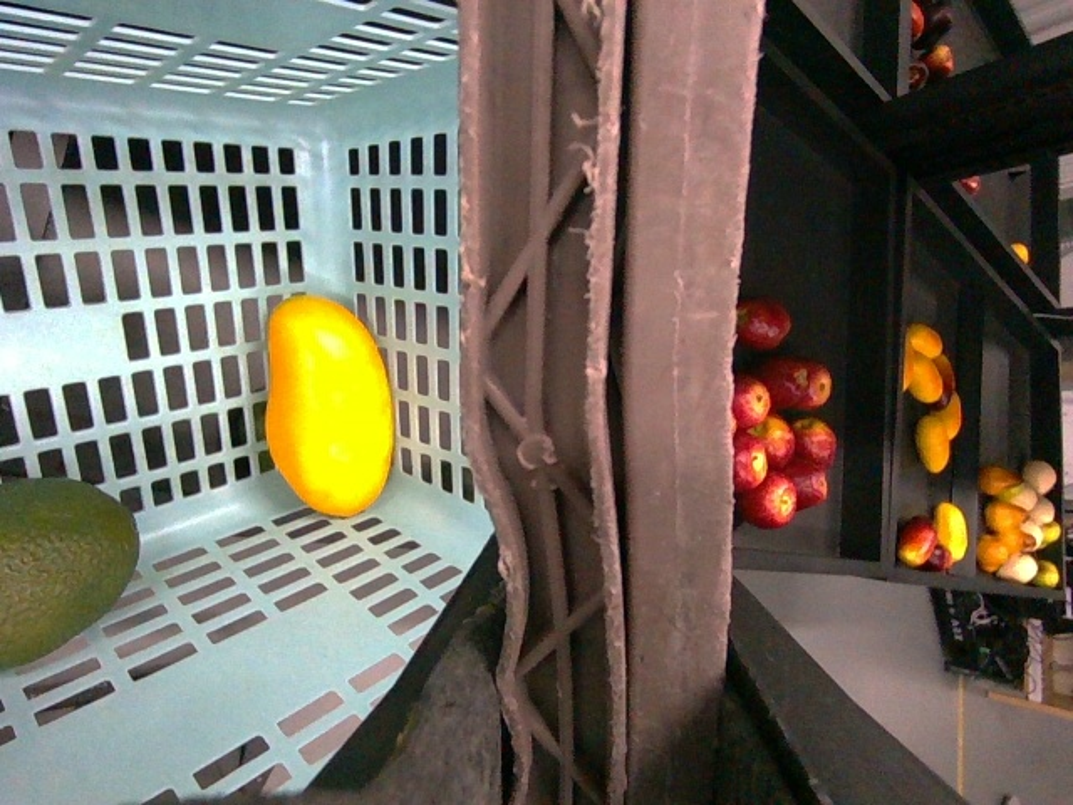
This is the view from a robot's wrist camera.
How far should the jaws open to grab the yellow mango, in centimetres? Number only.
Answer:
5.9
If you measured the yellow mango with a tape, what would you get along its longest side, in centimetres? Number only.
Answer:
10.5
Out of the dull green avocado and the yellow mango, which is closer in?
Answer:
dull green avocado
